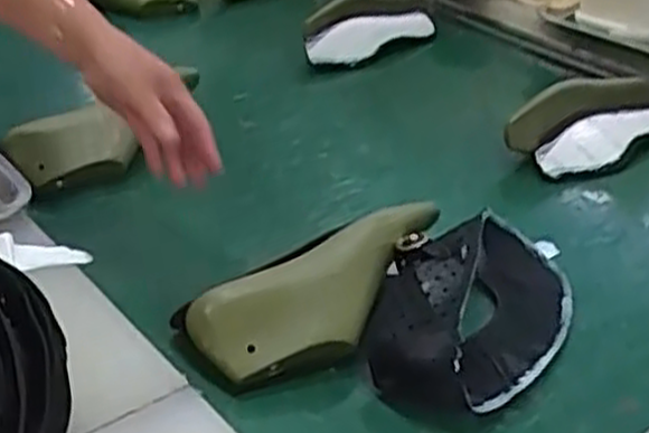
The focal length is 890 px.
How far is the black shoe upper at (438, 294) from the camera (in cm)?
76.5
